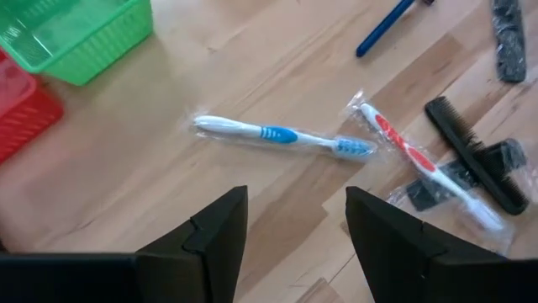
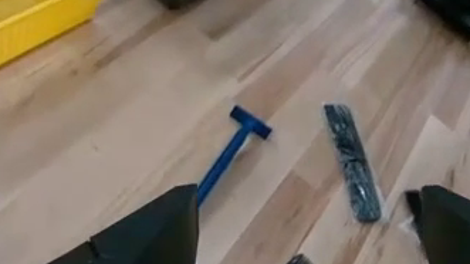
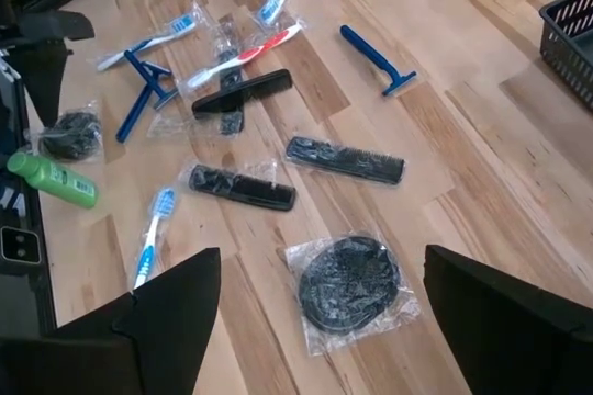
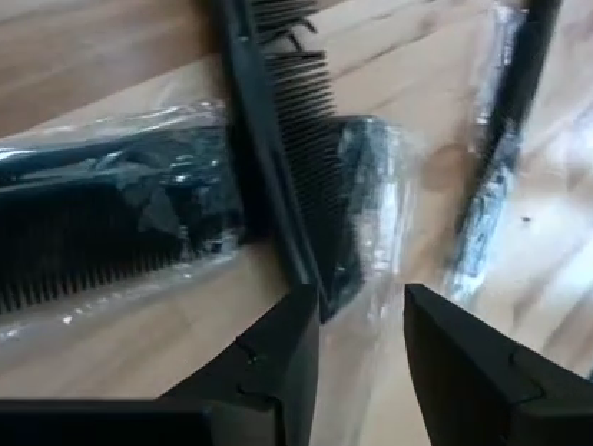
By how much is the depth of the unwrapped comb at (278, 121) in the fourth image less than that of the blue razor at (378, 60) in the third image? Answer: 28.1 cm
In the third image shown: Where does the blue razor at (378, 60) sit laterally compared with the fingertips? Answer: right 8.3 cm
